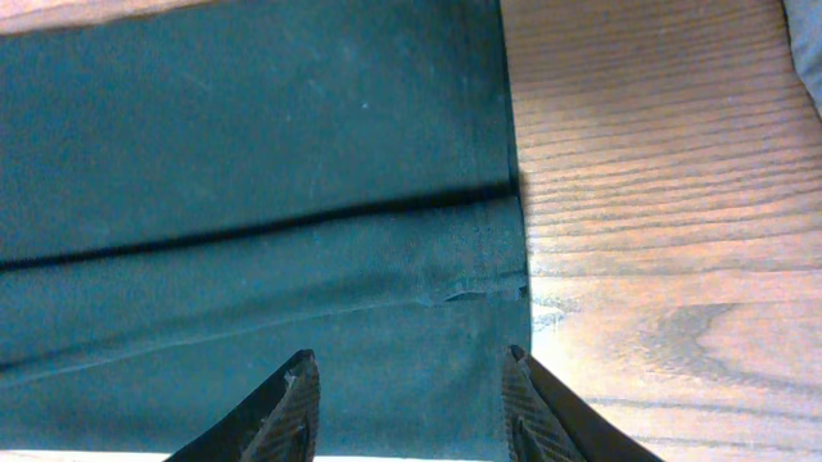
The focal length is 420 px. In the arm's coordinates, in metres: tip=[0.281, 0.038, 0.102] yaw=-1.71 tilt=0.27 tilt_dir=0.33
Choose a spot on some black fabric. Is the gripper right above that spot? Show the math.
Black fabric: pixel (261, 211)
Spot straight below the gripper: (436, 260)
Gap right in the picture ≈ -0.091 m
Gap up in the picture ≈ 0.021 m
Picture right, in the arm's axes = (cos(yaw), sin(yaw)) = (cos(-1.71), sin(-1.71)) = (-0.139, -0.990)
Picture up, in the arm's axes = (-sin(yaw), cos(yaw)) = (0.990, -0.139)
Move = gap right · picture right + gap up · picture up = -0.091 · (-0.139, -0.990) + 0.021 · (0.990, -0.139) = (0.033, 0.087) m
New position = tip + move = (0.281, 0.038) + (0.033, 0.087) = (0.314, 0.125) m
Distance to move = √(0.033² + 0.087²) = 0.093 m
Lined up (within 0.02 m)? 0.093 ≥ 0.02, so no
